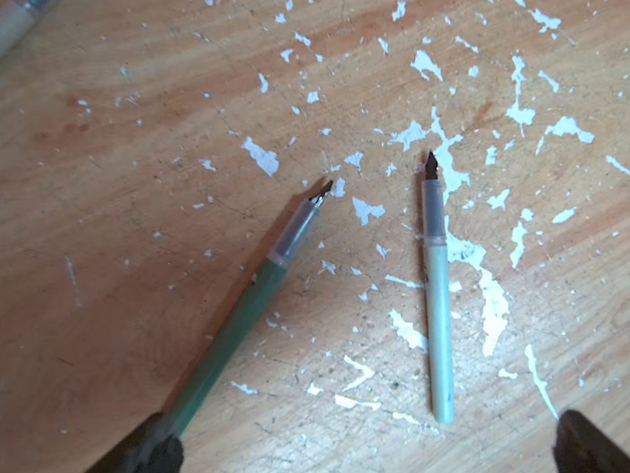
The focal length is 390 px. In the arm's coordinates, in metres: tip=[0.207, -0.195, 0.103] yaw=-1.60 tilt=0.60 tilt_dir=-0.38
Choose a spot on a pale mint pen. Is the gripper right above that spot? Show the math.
Pale mint pen: at (439, 311)
Spot straight below the gripper: (315, 345)
Gap right in the picture ≈ 0.058 m
Gap up in the picture ≈ 0.015 m
Picture right, in the arm's axes = (cos(yaw), sin(yaw)) = (cos(-1.60), sin(-1.60)) = (-0.029, -1.000)
Picture up, in the arm's axes = (-sin(yaw), cos(yaw)) = (1.000, -0.029)
Move = gap right * picture right + gap up * picture up = 0.058 * (-0.029, -1.000) + 0.015 * (1.000, -0.029) = (0.013, -0.058) m
Target = tip + move = (0.207, -0.195) + (0.013, -0.058) = (0.220, -0.253) m
Length of the move = sqrt(0.013^2 + (-0.058)^2) = 0.059 m
Lined up (within 0.02 m)? 0.059 >= 0.02, so no
